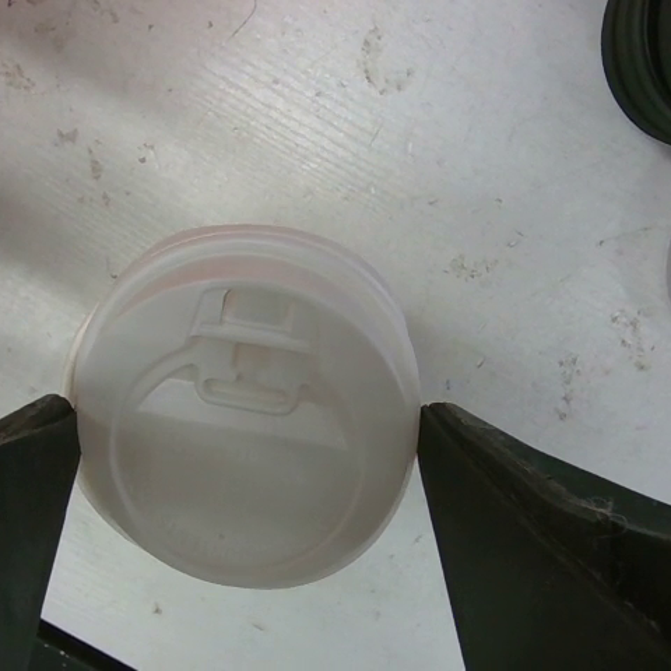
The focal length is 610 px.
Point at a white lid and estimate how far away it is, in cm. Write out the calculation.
Pixel: (243, 385)
Endpoints: (243, 227), (243, 586)
Apparent size = 586 − 227 = 359 px
True size ≈ 8.3 cm
Depth = focal length × true size ÷ apparent size = 610 × 8.3 ÷ 359 = 14.1 cm
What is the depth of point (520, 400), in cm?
26.3
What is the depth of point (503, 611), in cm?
9.7
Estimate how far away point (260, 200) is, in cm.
25.2
